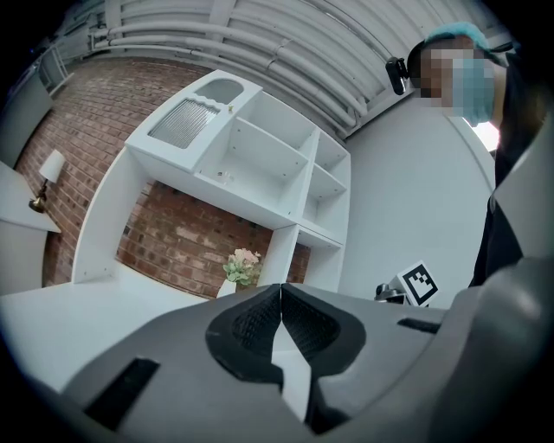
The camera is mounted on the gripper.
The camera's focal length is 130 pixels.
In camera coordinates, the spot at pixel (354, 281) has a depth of 78.0 centimetres.
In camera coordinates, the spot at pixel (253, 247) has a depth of 72.0 centimetres.
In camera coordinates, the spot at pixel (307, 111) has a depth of 117.6 centimetres.
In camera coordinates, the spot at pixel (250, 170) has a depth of 70.8 centimetres.
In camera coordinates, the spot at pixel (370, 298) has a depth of 63.7 centimetres.
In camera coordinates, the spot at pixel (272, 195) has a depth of 74.3 centimetres.
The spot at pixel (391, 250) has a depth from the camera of 64.9 centimetres.
